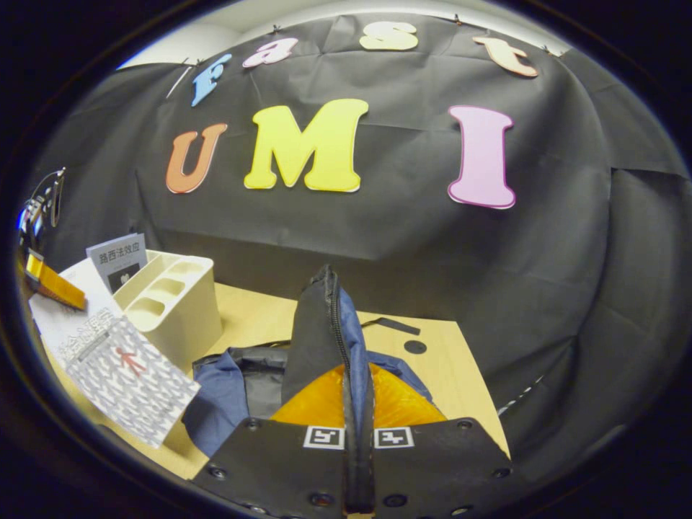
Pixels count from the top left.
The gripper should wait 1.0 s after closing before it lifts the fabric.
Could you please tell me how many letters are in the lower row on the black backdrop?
There are three letters in the lower row.
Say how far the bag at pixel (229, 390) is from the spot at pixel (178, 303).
The actual distance between the bag at pixel (229, 390) and the spot at pixel (178, 303) is close to 7.2 inches.
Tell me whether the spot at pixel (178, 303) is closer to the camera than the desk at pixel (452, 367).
yes
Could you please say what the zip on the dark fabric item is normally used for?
Opening and closing it
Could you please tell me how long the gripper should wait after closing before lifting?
1.0 s
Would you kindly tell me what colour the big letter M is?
Bright yellow
